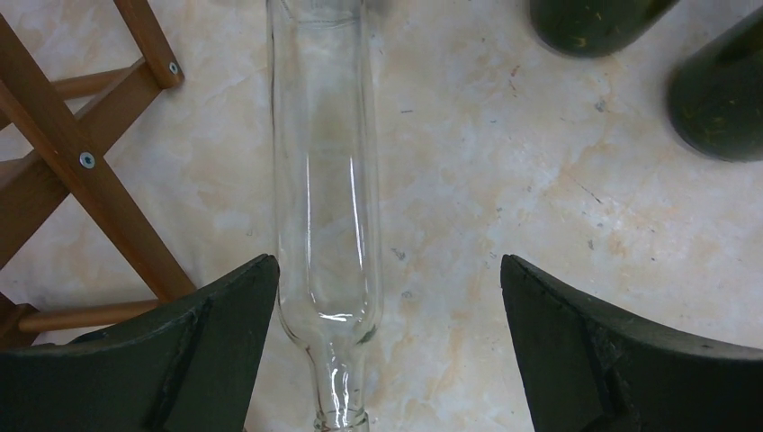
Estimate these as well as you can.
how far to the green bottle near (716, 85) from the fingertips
19.4 centimeters
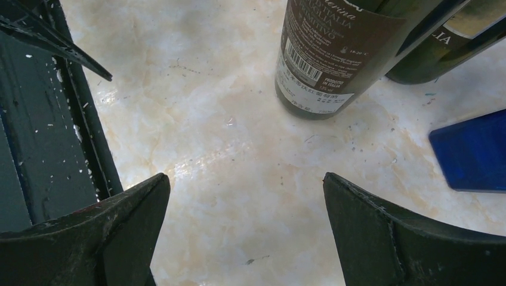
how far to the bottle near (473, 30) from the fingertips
17.1 centimeters
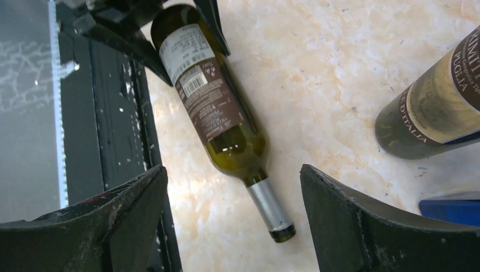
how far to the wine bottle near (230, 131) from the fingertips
10.9 centimeters
